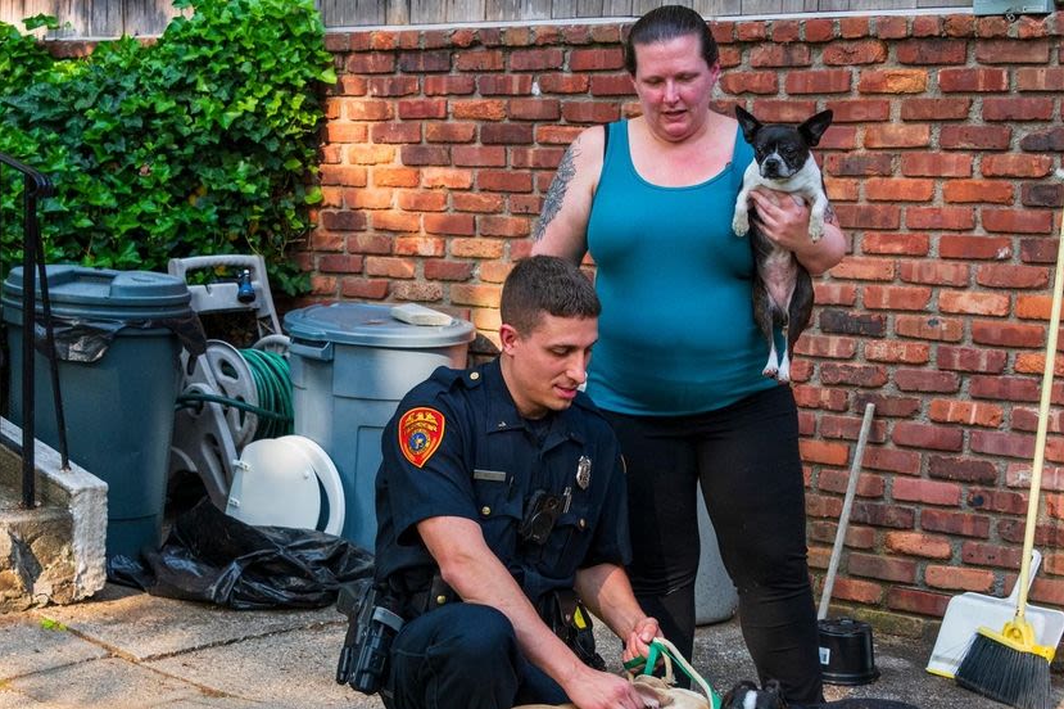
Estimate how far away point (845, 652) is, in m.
5.297
